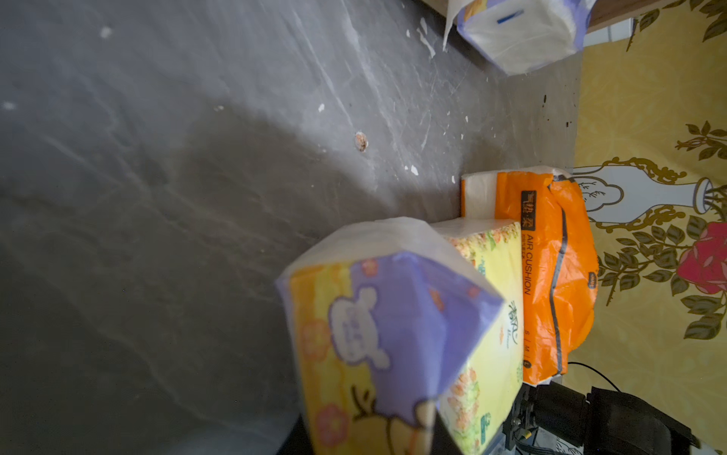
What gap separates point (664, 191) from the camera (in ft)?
1.73

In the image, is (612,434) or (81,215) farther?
(612,434)

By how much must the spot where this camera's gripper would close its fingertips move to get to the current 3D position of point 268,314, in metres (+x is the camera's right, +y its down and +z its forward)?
(-0.043, -0.012, 0.016)

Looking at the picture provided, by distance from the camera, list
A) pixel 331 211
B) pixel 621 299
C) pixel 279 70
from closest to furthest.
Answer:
pixel 279 70 → pixel 331 211 → pixel 621 299

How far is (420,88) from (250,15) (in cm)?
11.4

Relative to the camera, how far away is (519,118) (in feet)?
1.05

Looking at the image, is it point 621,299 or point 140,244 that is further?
point 621,299

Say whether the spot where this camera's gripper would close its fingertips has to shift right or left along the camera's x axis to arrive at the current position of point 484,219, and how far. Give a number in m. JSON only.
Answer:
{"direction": "right", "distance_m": 0.096}

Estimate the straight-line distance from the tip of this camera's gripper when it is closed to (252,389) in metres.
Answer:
0.05

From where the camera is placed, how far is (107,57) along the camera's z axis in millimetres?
75

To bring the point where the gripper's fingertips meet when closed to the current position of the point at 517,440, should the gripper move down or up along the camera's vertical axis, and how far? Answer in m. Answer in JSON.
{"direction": "down", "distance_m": 0.219}

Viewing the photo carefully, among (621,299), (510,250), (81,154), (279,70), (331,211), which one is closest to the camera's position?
(81,154)

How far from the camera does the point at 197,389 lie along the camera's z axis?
9.4 cm

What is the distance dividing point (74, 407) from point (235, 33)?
4.93 inches

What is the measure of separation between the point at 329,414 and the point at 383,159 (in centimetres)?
12.5

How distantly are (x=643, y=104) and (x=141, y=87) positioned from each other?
34.35 inches

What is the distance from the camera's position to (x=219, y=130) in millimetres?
95

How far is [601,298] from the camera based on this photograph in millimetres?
574

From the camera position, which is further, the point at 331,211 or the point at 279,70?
the point at 331,211

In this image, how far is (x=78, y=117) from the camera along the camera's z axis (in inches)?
2.81

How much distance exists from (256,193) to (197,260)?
31 millimetres

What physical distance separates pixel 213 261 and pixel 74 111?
0.181ft

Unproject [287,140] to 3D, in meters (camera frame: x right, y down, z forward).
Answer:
(-0.035, -0.033, 0.113)

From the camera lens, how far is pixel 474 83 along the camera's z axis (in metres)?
0.23

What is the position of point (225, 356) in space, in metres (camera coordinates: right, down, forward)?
(-0.055, 0.050, 0.100)

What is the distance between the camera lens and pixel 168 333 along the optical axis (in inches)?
3.44

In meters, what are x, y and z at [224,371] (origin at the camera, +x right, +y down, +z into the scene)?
(-0.056, 0.056, 0.100)
